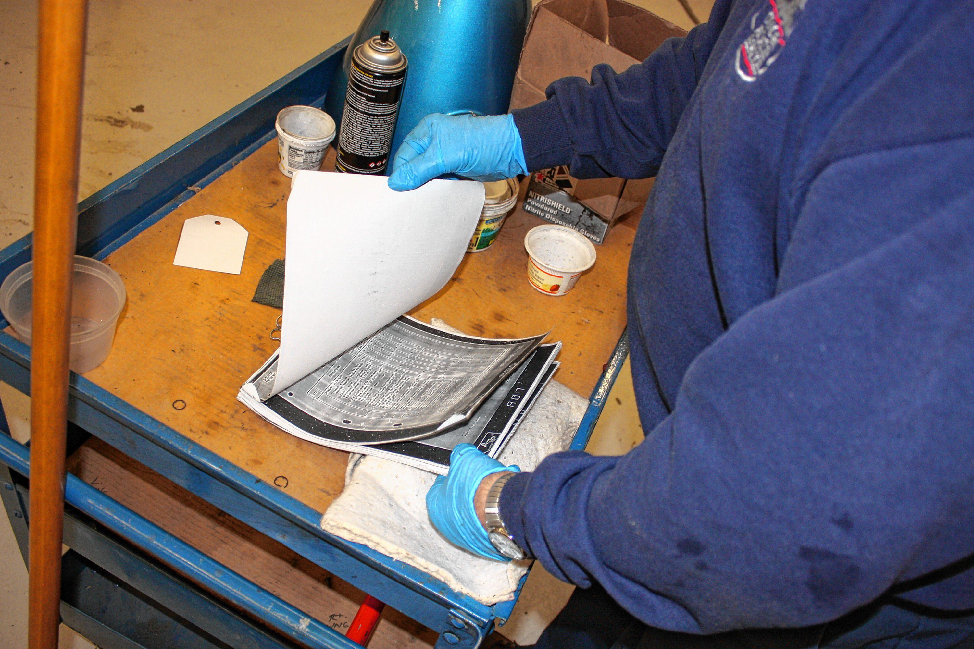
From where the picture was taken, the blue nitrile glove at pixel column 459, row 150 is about 34 inches away.
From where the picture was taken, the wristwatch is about 27 inches away.
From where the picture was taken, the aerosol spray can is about 34 inches away.
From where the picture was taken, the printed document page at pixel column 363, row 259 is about 30 inches away.
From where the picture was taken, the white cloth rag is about 29 inches away.
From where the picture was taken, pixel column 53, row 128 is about 21 inches away.
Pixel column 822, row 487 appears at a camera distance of 20 inches.
